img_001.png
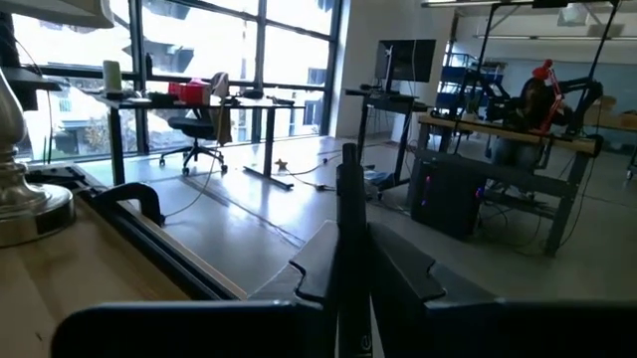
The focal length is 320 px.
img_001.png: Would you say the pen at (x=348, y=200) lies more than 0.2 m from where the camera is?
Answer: no
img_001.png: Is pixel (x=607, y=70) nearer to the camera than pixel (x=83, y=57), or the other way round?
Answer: pixel (x=83, y=57)
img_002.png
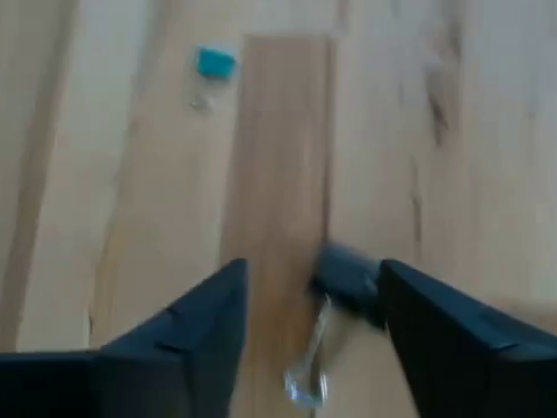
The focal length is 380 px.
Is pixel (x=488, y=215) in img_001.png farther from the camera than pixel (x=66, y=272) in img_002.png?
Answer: yes
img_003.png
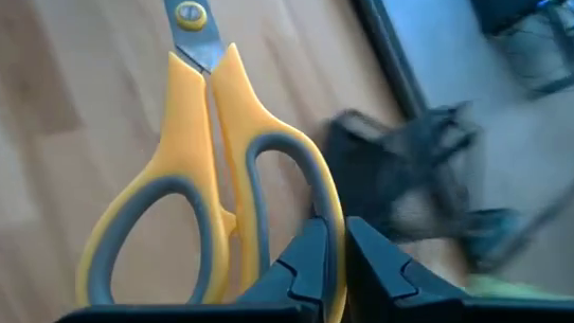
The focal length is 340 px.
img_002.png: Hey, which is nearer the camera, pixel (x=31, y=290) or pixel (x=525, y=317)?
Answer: pixel (x=525, y=317)
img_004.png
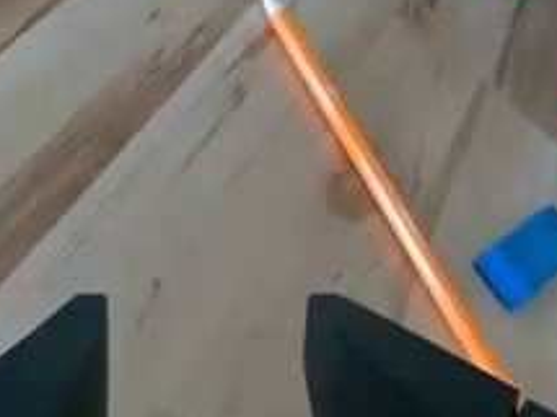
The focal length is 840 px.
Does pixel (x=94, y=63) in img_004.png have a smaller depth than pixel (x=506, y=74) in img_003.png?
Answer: yes
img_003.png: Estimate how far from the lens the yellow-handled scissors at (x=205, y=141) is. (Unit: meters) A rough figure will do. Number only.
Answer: 0.1
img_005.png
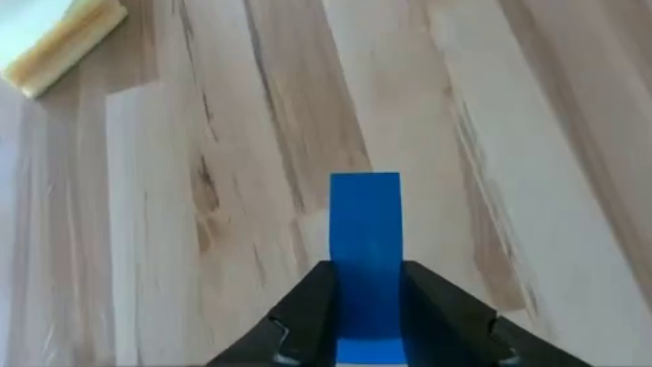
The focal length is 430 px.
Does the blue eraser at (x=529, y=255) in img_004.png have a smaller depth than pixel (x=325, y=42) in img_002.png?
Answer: no
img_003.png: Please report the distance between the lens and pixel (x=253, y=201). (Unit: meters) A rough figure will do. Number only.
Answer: 0.1
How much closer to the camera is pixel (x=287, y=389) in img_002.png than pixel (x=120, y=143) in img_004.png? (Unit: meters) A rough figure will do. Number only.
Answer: 0.1
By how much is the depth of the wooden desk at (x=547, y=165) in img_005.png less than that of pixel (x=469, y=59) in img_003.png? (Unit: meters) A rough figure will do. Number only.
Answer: 1.8
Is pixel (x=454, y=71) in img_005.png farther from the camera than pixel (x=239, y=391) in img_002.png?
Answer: yes
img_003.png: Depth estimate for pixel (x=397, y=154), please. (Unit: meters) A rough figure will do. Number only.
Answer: 0.4
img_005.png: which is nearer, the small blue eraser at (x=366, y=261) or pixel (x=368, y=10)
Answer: small blue eraser at (x=366, y=261)
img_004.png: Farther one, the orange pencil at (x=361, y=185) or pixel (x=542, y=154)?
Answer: pixel (x=542, y=154)
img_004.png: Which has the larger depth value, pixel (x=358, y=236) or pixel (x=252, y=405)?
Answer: pixel (x=358, y=236)
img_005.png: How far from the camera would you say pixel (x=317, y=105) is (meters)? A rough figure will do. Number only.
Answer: 0.2
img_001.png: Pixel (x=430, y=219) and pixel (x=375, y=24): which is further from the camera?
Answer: pixel (x=375, y=24)
